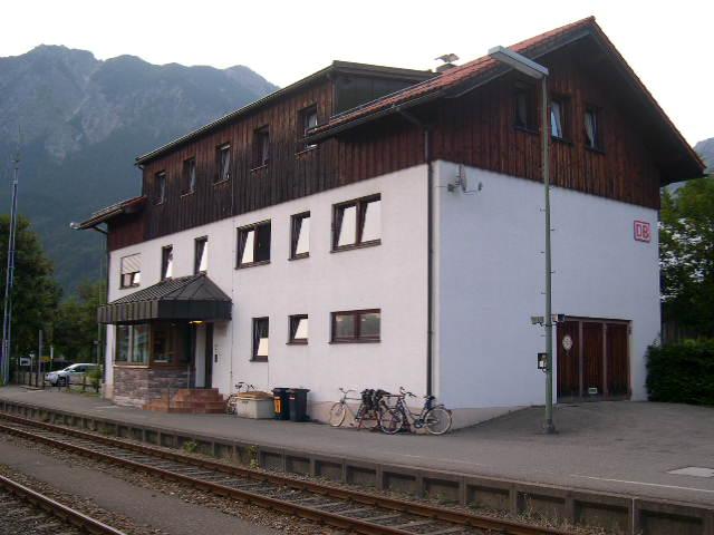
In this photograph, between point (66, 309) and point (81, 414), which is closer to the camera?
point (81, 414)

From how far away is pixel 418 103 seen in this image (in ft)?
55.3

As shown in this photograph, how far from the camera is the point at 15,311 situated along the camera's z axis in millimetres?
51250

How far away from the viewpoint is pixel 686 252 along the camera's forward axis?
1000 inches

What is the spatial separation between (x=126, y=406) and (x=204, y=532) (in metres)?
19.1

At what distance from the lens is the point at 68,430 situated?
1970cm

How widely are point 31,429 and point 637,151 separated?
1775cm

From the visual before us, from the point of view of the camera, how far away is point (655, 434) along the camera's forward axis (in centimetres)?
1566

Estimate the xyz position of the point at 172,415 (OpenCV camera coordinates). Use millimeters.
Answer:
(-5128, 4105, 22844)

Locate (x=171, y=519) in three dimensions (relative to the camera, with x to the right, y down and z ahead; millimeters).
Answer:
(-2165, 2945, 9586)

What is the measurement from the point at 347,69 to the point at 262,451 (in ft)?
35.6

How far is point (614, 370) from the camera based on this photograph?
21094mm

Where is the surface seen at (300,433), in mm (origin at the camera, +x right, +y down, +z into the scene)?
(-1180, 3471, 17234)

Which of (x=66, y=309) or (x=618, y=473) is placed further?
(x=66, y=309)

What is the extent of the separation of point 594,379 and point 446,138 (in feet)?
24.1

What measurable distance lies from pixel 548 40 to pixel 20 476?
1406cm

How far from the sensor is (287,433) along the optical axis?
17203 millimetres

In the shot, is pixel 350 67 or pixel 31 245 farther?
pixel 31 245

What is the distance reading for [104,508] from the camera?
10305mm

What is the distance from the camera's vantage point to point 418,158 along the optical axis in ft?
59.2

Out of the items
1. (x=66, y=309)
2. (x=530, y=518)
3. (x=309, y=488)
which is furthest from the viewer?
(x=66, y=309)

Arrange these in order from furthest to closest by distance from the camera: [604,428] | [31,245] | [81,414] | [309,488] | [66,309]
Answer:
[66,309] → [31,245] → [81,414] → [604,428] → [309,488]

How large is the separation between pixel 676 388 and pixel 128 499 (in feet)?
48.9
